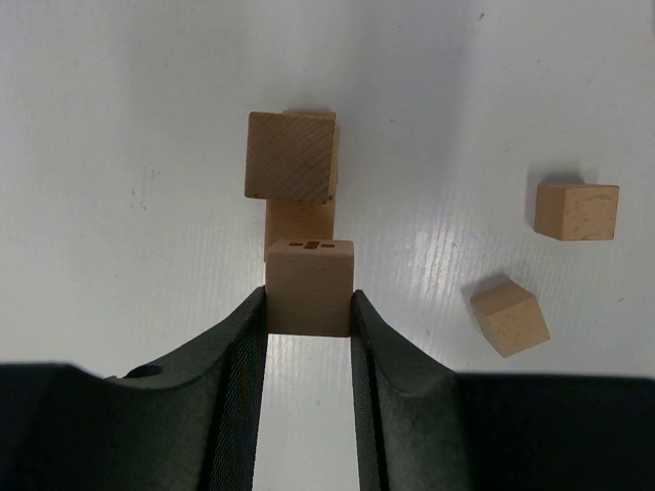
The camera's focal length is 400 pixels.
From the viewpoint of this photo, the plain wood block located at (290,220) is 17.4 centimeters away.
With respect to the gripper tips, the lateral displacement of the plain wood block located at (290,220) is 1.0 centimeters left.
